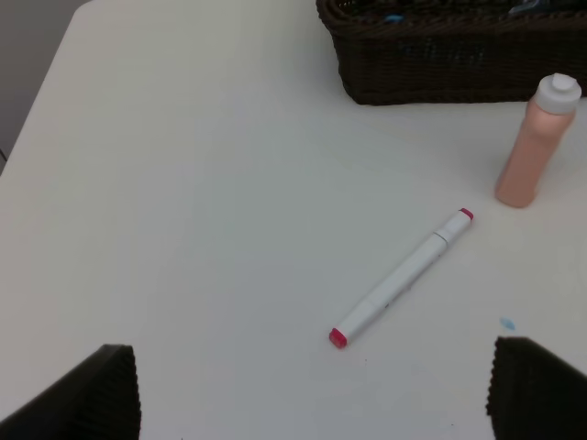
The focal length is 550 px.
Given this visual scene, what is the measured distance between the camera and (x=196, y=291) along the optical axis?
42.7 centimetres

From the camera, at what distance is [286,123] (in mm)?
531

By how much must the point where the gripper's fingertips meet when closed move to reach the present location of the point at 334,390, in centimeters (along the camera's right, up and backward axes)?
(2.1, -8.5, -25.6)

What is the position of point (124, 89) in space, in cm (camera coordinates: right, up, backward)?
(-17.5, 13.3, -56.2)

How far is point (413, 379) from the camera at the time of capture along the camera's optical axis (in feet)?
1.261

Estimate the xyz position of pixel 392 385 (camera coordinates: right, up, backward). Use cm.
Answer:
(6.4, -11.1, -38.2)

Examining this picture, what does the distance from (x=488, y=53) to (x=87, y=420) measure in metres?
0.462

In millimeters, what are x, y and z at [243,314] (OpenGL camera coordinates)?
(-41, -69, -414)

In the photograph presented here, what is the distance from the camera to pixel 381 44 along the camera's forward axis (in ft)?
1.527

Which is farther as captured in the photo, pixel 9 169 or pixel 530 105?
pixel 9 169

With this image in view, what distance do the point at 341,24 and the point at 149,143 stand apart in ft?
0.671

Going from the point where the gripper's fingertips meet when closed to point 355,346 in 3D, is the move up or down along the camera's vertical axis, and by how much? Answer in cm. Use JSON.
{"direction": "down", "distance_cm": 5.8}

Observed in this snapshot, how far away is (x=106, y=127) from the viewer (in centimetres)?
53.1

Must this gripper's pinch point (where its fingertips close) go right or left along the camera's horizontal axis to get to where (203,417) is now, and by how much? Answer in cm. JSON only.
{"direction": "left", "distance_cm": 6.6}

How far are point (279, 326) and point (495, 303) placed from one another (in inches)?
6.36

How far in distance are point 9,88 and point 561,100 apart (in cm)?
70.5

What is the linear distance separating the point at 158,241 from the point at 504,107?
345 millimetres

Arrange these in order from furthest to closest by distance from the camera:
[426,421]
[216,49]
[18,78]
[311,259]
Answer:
[18,78] > [216,49] > [311,259] > [426,421]

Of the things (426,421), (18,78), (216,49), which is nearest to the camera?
(426,421)

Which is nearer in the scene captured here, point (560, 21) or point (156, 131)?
point (560, 21)

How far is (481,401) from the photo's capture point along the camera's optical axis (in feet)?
1.230

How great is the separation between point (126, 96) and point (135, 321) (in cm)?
24.9

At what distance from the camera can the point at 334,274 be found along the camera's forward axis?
0.433m

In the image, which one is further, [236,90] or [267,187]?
[236,90]

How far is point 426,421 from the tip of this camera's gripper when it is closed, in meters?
0.276

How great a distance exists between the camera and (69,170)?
19.69 inches

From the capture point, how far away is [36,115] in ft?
1.776
